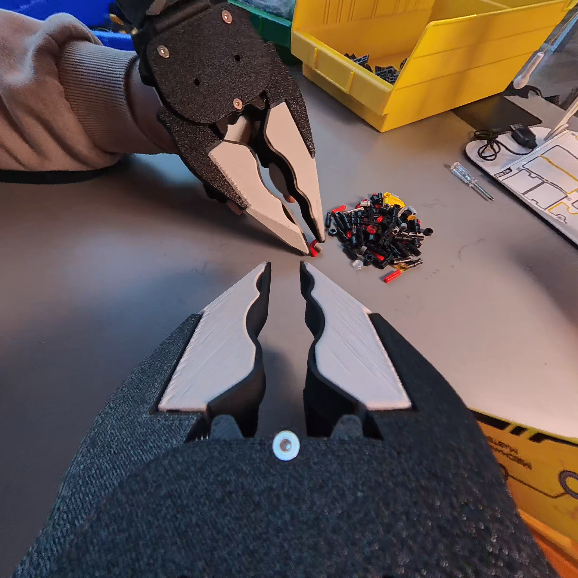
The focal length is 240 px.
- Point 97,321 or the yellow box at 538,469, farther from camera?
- point 97,321
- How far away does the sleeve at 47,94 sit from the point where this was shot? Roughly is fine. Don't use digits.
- eighteen centimetres
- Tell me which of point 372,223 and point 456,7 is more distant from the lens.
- point 456,7
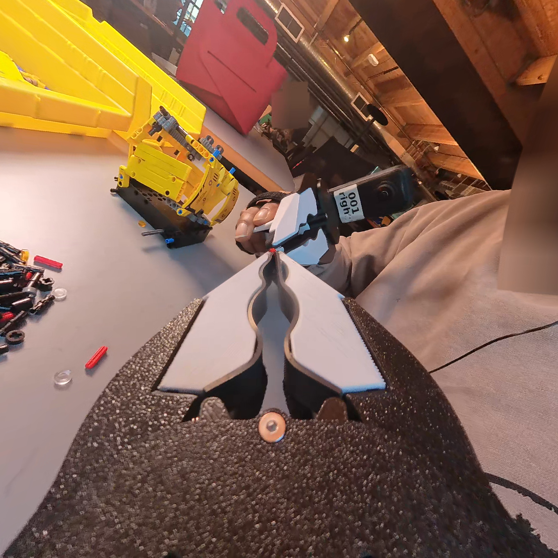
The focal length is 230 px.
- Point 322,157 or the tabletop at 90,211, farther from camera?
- point 322,157
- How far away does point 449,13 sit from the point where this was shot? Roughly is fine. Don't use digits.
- two hundred seventy-four centimetres
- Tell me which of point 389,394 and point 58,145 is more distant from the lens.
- point 58,145
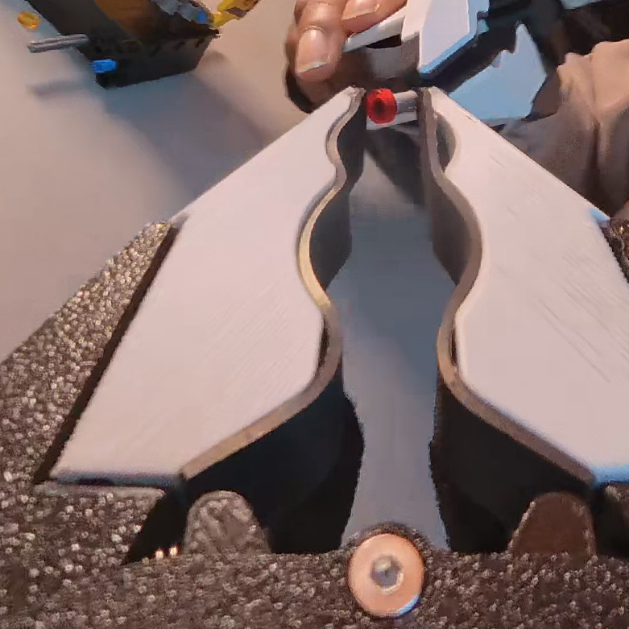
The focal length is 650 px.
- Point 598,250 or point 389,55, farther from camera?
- point 389,55
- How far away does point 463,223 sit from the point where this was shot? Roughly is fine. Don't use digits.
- ten centimetres
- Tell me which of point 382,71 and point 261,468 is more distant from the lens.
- point 382,71
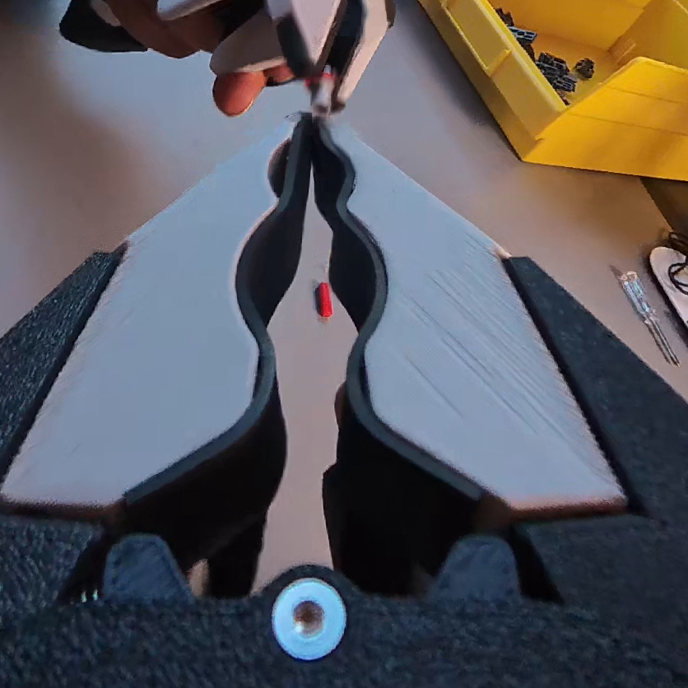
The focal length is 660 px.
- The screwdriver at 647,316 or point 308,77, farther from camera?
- the screwdriver at 647,316
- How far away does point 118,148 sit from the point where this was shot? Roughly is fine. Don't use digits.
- twenty-seven centimetres
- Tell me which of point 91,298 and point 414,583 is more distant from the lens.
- point 414,583
